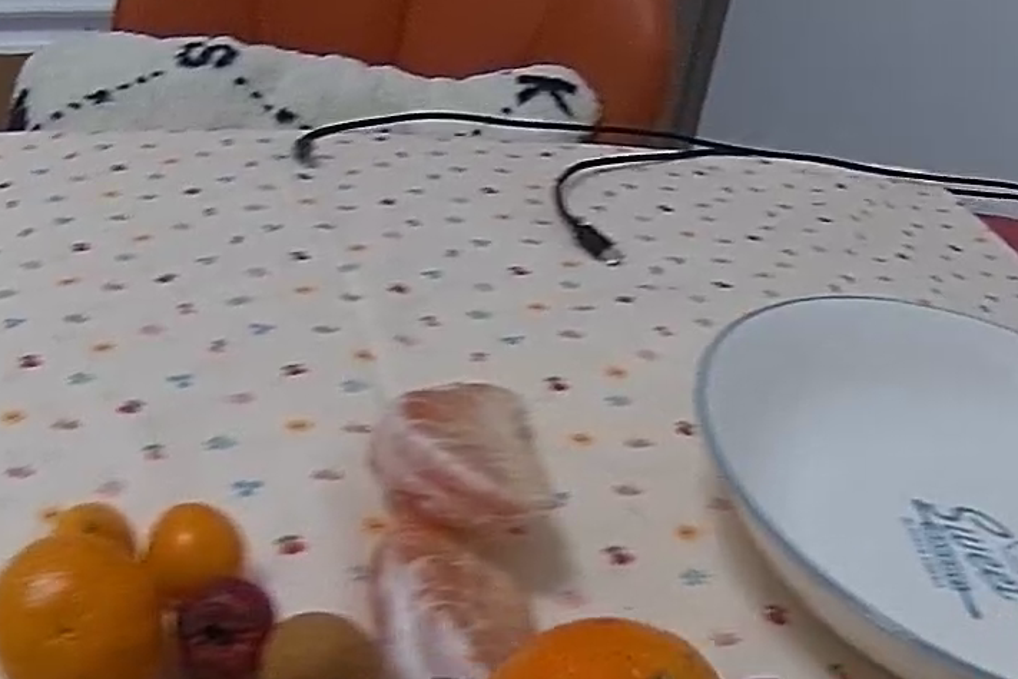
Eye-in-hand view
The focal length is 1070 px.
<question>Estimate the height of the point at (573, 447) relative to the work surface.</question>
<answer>It's 0.0 cm up.</answer>
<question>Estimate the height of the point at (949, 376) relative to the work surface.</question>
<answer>It's 2.4 cm up.</answer>
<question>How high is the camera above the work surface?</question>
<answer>It's 18.3 cm up.</answer>
